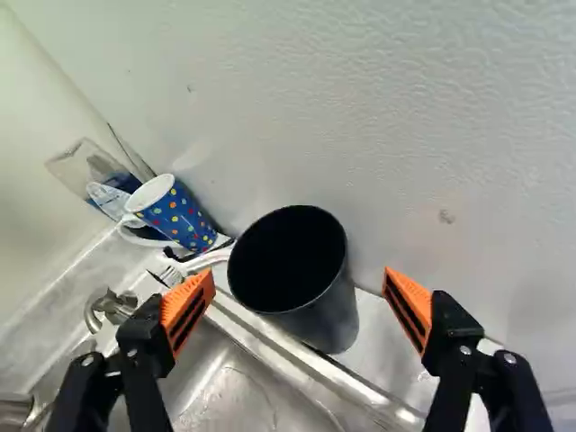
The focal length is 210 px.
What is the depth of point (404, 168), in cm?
12.8
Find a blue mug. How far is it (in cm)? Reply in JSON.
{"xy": [163, 202], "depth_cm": 33.1}
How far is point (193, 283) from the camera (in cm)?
15.3
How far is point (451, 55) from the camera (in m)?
0.081
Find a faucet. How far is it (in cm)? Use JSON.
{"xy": [117, 306], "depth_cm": 37.1}
